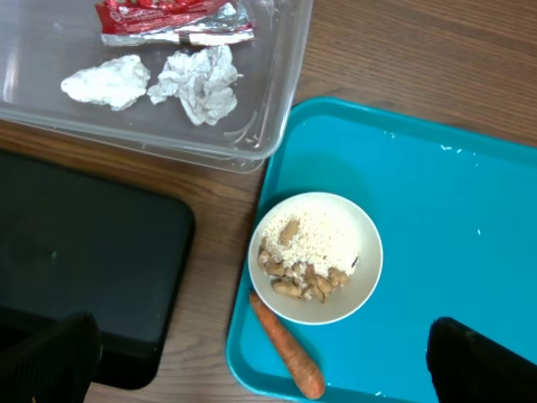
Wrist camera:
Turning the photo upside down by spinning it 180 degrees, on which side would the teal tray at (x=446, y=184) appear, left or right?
Left
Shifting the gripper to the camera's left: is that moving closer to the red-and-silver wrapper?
Yes
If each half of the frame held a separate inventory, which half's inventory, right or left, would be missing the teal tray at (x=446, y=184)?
Left
